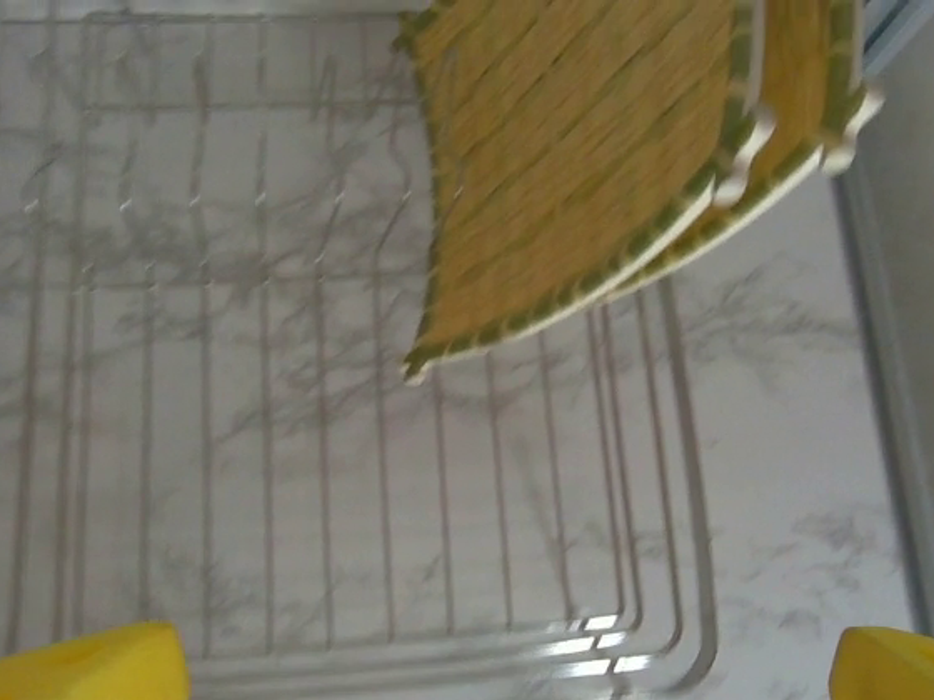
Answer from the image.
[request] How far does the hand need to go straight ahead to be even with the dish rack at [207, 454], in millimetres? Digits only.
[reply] 246
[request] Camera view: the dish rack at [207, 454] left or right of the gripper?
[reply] left
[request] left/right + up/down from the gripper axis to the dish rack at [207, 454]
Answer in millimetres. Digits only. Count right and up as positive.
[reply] -168, -103
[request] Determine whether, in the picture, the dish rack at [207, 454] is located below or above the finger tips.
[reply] above
